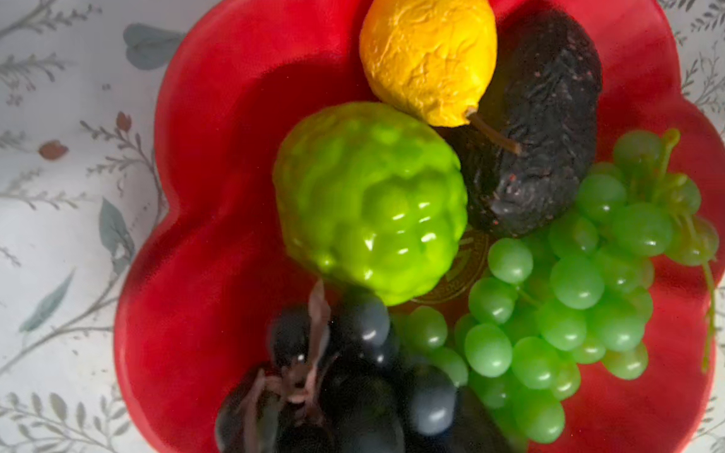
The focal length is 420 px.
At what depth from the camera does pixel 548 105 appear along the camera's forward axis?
158 millimetres

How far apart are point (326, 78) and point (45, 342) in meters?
0.150

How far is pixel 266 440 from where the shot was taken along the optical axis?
9.0 cm

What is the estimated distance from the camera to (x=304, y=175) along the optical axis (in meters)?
0.134

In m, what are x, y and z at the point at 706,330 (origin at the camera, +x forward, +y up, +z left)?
(0.199, -0.043, -0.155)

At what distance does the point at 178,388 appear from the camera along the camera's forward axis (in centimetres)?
15.0

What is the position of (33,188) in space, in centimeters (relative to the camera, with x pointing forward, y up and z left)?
(16.7, 1.5, 13.0)

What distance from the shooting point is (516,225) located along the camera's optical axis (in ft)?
0.564

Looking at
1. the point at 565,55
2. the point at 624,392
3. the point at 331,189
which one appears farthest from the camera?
the point at 624,392

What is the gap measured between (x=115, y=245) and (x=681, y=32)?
1.032 feet

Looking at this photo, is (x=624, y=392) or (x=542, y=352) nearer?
(x=542, y=352)

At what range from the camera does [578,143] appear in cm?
16.2

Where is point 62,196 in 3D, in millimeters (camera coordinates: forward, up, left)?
(170, 12, 120)

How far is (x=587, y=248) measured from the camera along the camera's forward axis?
0.557 ft

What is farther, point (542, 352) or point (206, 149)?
point (542, 352)

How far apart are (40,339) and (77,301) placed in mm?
19

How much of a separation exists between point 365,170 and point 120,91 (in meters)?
0.114

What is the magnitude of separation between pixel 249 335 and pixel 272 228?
41 mm

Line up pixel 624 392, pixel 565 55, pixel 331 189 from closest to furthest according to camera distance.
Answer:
1. pixel 331 189
2. pixel 565 55
3. pixel 624 392

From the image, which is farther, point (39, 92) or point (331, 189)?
point (39, 92)

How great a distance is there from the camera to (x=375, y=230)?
0.425ft

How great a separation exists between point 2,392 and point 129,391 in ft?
0.263

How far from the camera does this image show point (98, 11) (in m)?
0.163
